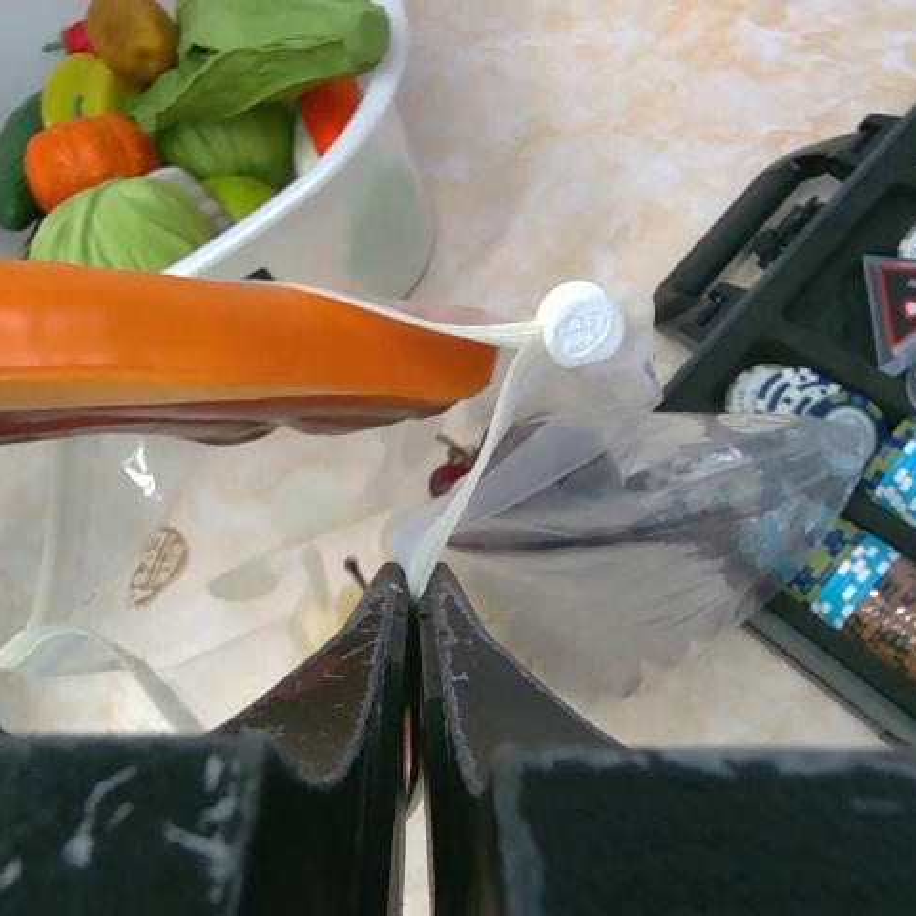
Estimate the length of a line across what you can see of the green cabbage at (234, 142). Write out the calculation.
Real size: about 8.4 cm
Edge pixels: (155, 140), (290, 145)
Size in the image = sqrt((290 - 155)^2 + (145 - 140)^2) = 135 px
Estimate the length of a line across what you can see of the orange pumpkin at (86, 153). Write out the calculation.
Real size: about 7.2 cm
Edge pixels: (27, 176), (143, 132)
Size in the image = sqrt((143 - 27)^2 + (176 - 132)^2) = 124 px
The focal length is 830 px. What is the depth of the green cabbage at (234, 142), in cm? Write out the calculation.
Depth = focal length * real size / size in the image = 830 * 8.4 / 135 = 51.6 cm
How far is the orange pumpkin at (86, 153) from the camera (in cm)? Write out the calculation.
Depth = focal length * real size / size in the image = 830 * 7.2 / 124 = 48.2 cm
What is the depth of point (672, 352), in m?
0.447
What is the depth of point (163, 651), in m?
0.471
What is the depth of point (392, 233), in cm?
46.3
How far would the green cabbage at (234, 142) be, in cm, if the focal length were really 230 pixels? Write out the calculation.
Depth = focal length * real size / size in the image = 230 * 8.4 / 135 = 14.3 cm
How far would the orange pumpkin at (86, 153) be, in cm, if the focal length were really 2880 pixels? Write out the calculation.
Depth = focal length * real size / size in the image = 2880 * 7.2 / 124 = 167.2 cm
